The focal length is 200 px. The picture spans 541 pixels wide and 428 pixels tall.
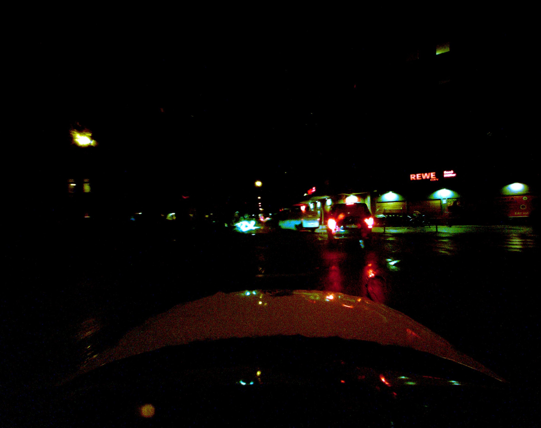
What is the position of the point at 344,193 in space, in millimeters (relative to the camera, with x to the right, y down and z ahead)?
(7508, -2043, 21559)

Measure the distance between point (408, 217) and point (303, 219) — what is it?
10476 mm

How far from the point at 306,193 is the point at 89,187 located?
31.9 metres

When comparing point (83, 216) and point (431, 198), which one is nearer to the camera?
point (431, 198)

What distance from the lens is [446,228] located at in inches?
614

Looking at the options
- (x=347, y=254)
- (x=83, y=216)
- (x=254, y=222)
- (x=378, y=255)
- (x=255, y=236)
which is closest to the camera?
(x=378, y=255)

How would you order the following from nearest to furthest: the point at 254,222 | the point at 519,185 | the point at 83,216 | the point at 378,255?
the point at 378,255
the point at 519,185
the point at 83,216
the point at 254,222

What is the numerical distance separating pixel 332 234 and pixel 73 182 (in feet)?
110

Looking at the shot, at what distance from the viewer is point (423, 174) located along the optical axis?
1714 cm

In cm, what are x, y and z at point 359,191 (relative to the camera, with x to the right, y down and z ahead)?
(885, -215, 2100)

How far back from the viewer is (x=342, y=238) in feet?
29.2

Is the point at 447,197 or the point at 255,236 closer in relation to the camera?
the point at 255,236

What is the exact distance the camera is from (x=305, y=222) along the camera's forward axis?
55.7 feet

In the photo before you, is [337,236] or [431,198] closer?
[337,236]

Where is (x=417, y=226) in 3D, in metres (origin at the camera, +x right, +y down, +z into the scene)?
(12.39, 1.20, 17.55)

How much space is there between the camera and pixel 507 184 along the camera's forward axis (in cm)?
1670

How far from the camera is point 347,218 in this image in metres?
8.91

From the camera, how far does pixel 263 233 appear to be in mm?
15079

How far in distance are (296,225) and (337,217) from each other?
8.62 metres

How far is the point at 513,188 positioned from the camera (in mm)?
16601

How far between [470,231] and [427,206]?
6.35m

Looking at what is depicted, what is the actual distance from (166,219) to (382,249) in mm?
28994

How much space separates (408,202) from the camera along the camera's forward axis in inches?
757
